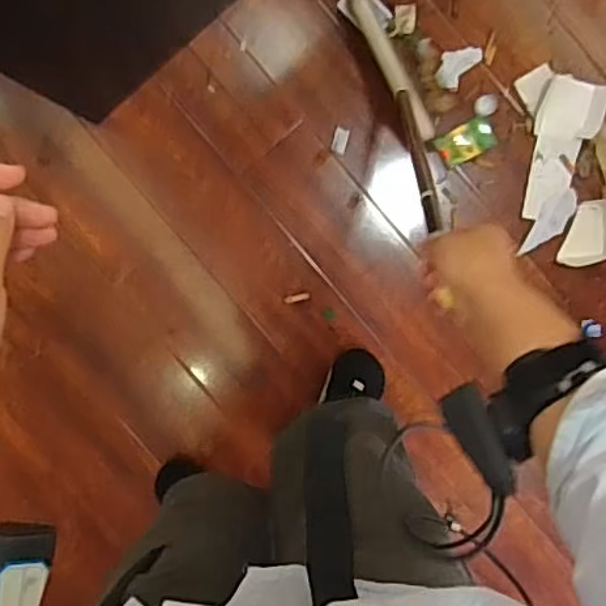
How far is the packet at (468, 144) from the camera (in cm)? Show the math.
Endpoints: (439, 155), (492, 126)
Real size ≈ 10.0 cm
Apparent size = √((492 − 439)² + (155 − 126)²) = 60 px
Focal length ≈ 730 px
Depth = focal length × real size ÷ apparent size = 730 × 10.0 ÷ 60 = 121.7 cm
